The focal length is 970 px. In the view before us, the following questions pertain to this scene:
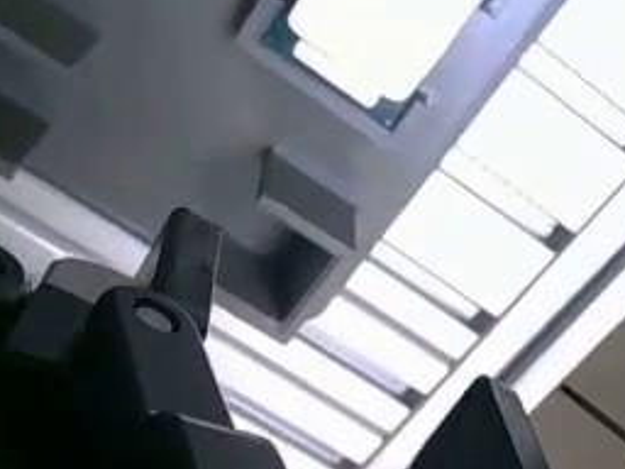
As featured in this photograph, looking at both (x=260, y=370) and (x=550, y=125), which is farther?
(x=260, y=370)

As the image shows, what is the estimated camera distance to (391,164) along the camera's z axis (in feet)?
1.021

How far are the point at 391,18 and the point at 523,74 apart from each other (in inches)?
2.08

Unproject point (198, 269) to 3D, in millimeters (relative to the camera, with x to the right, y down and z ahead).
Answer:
(-15, 5, 132)

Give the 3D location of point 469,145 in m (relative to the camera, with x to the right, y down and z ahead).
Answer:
(0.051, -0.028, 0.317)

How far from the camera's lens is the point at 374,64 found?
284 millimetres

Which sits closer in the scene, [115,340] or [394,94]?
[115,340]

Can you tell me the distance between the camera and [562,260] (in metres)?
0.333

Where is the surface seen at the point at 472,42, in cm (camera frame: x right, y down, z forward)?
(4.7, -5.5, 29.4)

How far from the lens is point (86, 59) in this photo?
30.0 centimetres

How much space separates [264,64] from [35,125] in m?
0.073

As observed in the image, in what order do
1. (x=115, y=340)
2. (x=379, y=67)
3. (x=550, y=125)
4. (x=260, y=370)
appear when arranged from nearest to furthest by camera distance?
(x=115, y=340)
(x=379, y=67)
(x=550, y=125)
(x=260, y=370)

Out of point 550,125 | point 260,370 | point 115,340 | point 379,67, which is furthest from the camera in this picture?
point 260,370

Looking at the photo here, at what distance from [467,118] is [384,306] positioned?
0.240 feet

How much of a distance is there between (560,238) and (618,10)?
0.075 m

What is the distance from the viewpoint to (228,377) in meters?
0.352

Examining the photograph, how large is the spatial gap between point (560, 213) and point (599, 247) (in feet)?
0.066

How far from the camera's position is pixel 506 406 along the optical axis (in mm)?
143

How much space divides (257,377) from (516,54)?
0.471ft

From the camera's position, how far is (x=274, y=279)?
31.4cm

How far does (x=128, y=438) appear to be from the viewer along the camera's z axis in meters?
0.090

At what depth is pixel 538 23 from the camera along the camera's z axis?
0.293 m
